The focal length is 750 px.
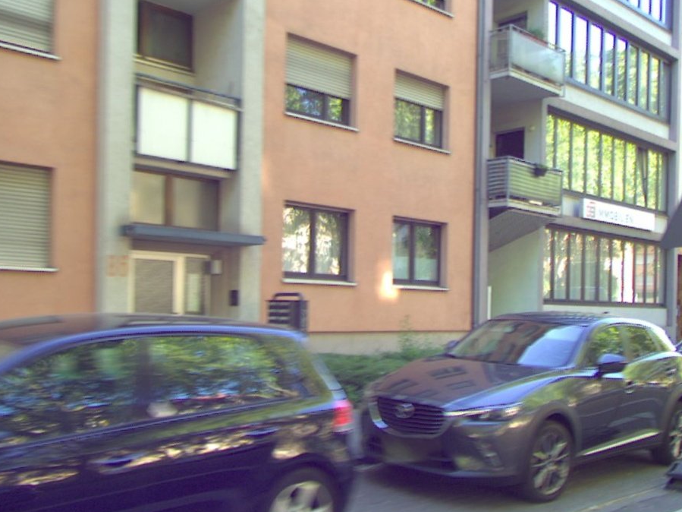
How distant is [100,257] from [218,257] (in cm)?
223

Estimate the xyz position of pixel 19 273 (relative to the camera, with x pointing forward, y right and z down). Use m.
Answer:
(9.93, -4.37, 0.22)

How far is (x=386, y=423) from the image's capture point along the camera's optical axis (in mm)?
6554

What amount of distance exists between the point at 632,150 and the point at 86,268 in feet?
59.7

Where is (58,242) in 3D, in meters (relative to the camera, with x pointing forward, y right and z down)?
(10.34, -3.98, -0.18)

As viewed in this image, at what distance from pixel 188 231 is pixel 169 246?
97cm

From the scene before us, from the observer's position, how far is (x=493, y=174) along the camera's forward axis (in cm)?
1740

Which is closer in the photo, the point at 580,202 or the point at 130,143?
the point at 130,143

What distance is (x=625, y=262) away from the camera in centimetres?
2261

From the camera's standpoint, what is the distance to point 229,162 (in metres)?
12.2

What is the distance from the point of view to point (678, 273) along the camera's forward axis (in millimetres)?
24580

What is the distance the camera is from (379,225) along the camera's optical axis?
15.0m

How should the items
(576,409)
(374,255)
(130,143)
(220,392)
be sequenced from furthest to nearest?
(374,255)
(130,143)
(576,409)
(220,392)

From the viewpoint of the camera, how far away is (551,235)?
66.6 ft

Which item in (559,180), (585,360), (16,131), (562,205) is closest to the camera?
(585,360)

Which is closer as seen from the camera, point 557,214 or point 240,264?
point 240,264

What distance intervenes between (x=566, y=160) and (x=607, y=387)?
48.3 feet

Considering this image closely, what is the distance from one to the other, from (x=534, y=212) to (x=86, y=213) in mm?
11341

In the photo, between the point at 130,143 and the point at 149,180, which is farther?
the point at 149,180

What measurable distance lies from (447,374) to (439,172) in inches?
407

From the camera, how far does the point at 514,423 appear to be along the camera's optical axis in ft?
19.8

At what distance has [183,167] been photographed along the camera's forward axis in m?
12.1

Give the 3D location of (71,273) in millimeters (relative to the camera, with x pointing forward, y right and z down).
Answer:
(10471, -3838, 227)
